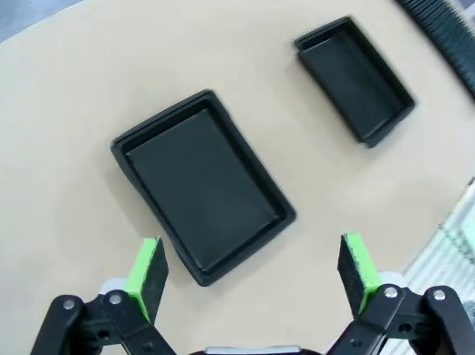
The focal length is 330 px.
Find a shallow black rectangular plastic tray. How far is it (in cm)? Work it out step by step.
Location: (219, 205)
Endpoints: (156, 115), (250, 254)
Size in the image = √((250 - 156)² + (254 - 115)²) = 168 px
Real size ≈ 18.9 cm
Distance = focal length · real size / size in the image = 330 · 18.9 / 168 = 37.1 cm
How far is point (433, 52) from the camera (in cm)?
59.8
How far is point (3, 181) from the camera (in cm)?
31.1
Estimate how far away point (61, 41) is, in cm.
38.4
